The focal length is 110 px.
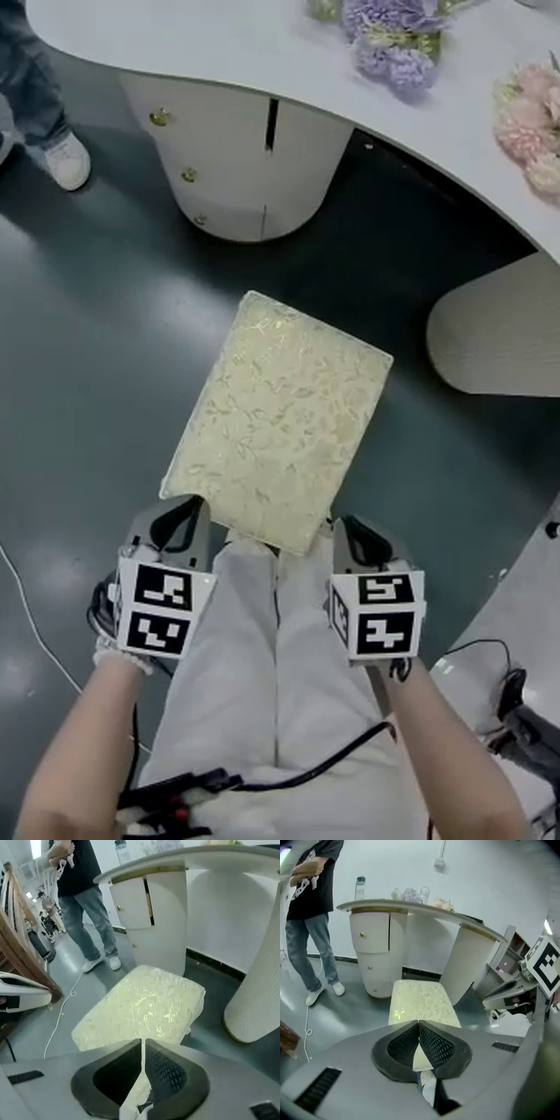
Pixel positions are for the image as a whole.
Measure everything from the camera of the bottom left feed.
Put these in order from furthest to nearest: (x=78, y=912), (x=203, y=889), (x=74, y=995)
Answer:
1. (x=74, y=995)
2. (x=78, y=912)
3. (x=203, y=889)

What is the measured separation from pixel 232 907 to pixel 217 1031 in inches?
30.26

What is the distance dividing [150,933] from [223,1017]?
0.650 m

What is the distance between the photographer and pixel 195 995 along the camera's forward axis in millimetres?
284

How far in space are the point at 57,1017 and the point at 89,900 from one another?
103.5cm

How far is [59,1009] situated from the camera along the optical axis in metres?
0.913

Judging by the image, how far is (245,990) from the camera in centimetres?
37.8

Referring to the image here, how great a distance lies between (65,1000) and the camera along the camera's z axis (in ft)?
3.222

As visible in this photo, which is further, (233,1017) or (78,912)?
(78,912)

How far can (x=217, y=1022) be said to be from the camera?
21.89 inches

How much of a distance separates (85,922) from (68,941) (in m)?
1.120

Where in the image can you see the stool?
(141, 1004)

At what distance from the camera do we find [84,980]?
3.781 feet

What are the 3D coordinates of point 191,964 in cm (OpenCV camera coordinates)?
(46.2, -14.1, 94.9)

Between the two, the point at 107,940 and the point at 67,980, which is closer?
the point at 107,940

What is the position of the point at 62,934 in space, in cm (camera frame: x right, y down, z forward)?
(-272.8, -162.6, 340.6)

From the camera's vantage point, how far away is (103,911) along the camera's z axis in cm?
88.4

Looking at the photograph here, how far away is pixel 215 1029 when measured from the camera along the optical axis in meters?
0.531
